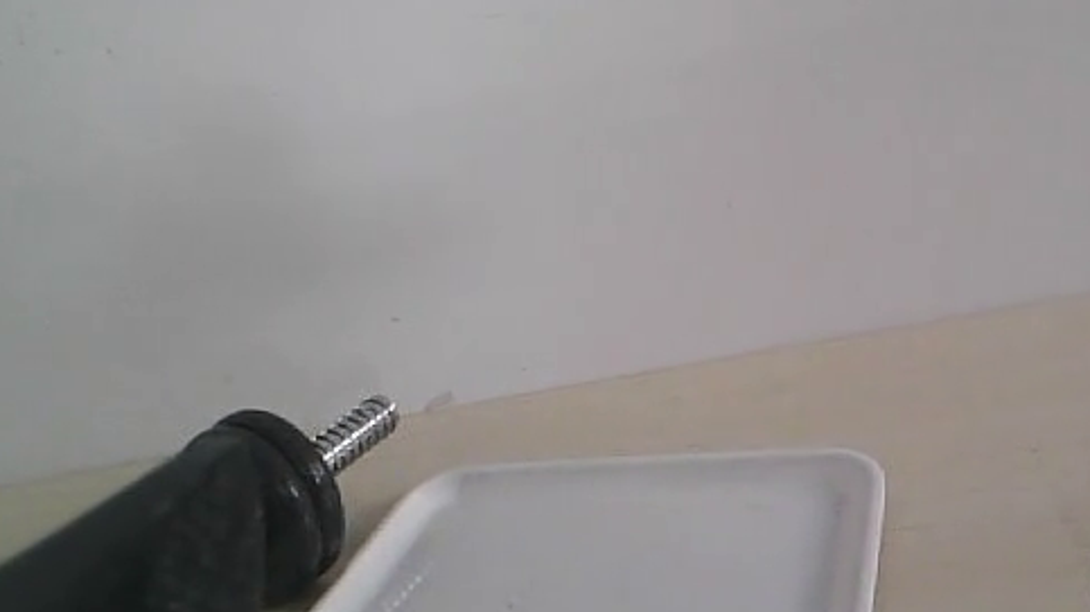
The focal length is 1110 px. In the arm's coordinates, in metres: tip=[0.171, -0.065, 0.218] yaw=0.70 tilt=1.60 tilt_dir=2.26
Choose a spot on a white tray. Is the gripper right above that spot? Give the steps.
White tray: at (590, 599)
Spot straight below the gripper: below the picture
Offset right in the picture ≈ -0.098 m
Offset up in the picture ≈ 0.321 m
Picture right, in the arm's axes = (cos(yaw), sin(yaw)) = (cos(0.70), sin(0.70)) = (0.765, 0.644)
Picture up, in the arm's axes = (-sin(yaw), cos(yaw)) = (-0.644, 0.765)
Move = offset right · picture right + offset up · picture up = -0.098 · (0.765, 0.644) + 0.321 · (-0.644, 0.765) = (-0.282, 0.182) m
Goal = tip + move = (0.171, -0.065) + (-0.282, 0.182) = (-0.111, 0.117) m
Length of the move = √((-0.282)² + 0.182²) = 0.336 m
Lined up (within 0.02 m)? 0.336 ≥ 0.02, so no
